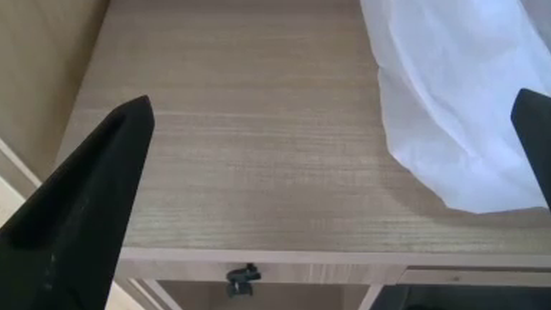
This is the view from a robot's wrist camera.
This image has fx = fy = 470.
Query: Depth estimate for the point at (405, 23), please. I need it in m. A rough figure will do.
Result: About 0.38 m
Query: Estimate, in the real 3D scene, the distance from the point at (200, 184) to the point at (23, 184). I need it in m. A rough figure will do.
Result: About 0.18 m
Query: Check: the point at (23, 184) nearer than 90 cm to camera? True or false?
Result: True
